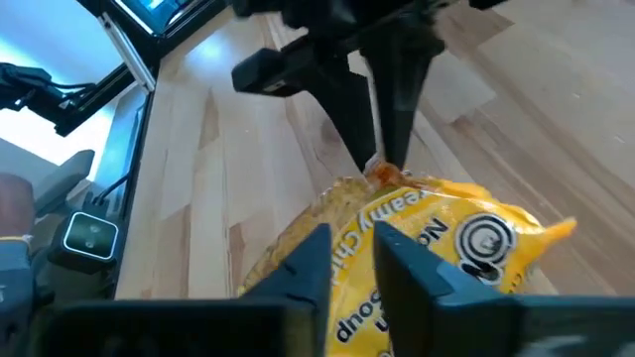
In image terms, is the yellow Maruchan noodle packet left of the end effector? -> no
